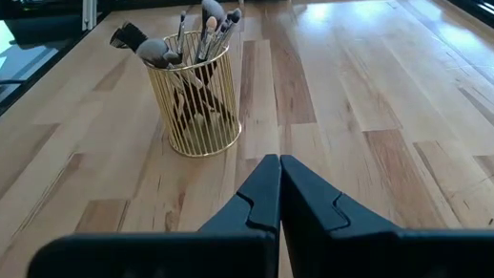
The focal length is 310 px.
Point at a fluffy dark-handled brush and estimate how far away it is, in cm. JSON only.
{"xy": [128, 37], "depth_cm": 25.6}
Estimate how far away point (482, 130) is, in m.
0.31
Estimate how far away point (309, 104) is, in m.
0.37
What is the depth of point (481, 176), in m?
0.27
